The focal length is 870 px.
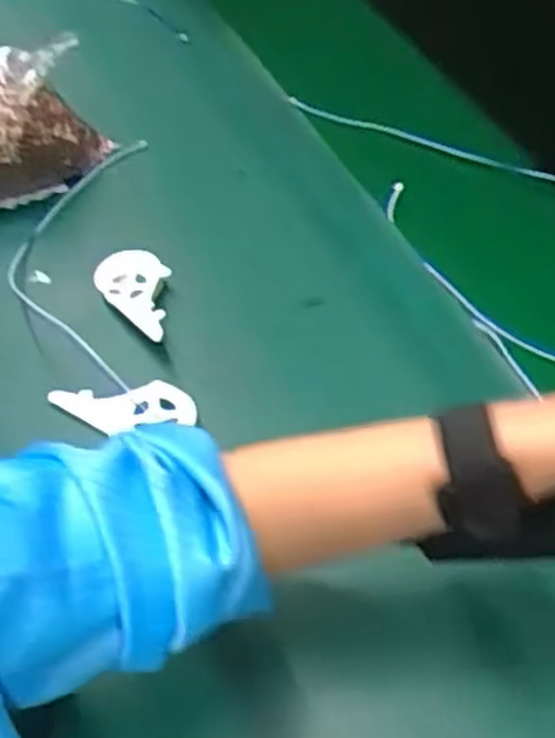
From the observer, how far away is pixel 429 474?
0.352m

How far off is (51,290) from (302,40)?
2.439 ft

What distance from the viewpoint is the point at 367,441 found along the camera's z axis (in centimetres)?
37.2

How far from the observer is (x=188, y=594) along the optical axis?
1.089ft

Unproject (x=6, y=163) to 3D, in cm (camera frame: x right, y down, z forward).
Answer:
(-20.1, -15.0, 67.7)

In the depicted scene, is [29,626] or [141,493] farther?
[141,493]

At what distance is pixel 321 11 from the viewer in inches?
47.23

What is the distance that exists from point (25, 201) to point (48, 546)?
469 millimetres

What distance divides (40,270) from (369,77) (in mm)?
759

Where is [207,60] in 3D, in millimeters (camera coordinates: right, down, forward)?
(-61, -272, 814)

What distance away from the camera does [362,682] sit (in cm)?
43.2

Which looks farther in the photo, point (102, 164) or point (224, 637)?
point (102, 164)

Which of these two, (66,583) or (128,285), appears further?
(128,285)

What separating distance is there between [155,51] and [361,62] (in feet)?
1.548

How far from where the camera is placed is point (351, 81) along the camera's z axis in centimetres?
128.7

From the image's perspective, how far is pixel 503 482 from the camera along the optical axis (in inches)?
13.52

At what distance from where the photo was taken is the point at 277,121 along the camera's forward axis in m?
0.731

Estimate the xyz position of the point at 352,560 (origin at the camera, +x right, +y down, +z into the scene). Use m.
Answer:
(0.041, 0.104, 0.458)

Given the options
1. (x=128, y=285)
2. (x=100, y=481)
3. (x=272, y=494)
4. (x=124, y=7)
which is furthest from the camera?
(x=124, y=7)

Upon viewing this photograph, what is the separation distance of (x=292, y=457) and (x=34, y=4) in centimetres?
76.5

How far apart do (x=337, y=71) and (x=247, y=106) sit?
572 mm

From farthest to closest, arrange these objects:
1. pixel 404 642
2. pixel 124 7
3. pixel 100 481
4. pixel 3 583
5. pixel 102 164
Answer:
1. pixel 124 7
2. pixel 102 164
3. pixel 404 642
4. pixel 100 481
5. pixel 3 583

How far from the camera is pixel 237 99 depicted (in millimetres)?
765
